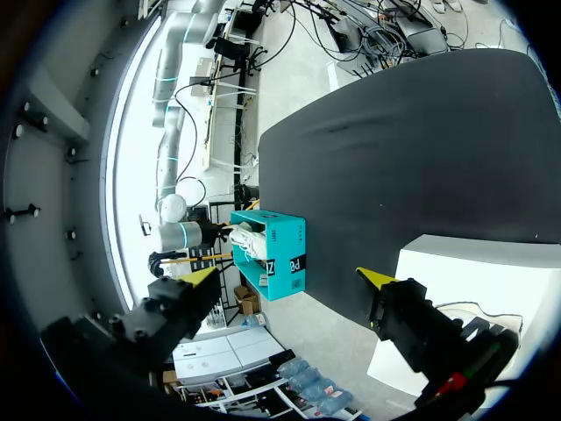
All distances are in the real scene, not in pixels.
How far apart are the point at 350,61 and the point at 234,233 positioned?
3.939 ft

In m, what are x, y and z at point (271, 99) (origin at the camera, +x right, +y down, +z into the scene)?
(-0.232, -1.529, 2.385)

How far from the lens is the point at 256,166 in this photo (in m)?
2.862

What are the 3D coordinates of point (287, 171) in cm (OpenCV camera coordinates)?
(0.0, -13.1, 73.2)

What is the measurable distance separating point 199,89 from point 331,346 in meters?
4.607

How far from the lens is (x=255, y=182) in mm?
2894

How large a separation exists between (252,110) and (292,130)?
2.748m

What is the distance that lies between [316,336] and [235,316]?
82.93 inches

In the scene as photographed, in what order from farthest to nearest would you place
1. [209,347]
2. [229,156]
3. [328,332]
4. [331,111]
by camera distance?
[229,156] > [209,347] > [328,332] > [331,111]

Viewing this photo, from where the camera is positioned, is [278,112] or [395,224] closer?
[395,224]

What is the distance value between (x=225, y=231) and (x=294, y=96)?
1876 mm

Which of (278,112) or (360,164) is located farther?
(278,112)

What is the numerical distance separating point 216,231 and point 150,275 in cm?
306.1

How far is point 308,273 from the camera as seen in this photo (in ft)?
2.113

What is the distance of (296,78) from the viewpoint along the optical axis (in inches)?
73.57

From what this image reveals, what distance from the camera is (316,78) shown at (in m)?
1.596

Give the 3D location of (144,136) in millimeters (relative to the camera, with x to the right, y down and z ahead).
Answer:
(-2495, -1183, 2338)

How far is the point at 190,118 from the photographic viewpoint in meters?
2.825

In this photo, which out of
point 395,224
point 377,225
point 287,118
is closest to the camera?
point 395,224

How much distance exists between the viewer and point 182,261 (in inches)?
93.08

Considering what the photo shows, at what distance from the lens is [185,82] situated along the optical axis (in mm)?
2659

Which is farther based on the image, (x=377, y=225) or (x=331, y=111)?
(x=331, y=111)

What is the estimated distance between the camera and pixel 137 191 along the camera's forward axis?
7.707 ft
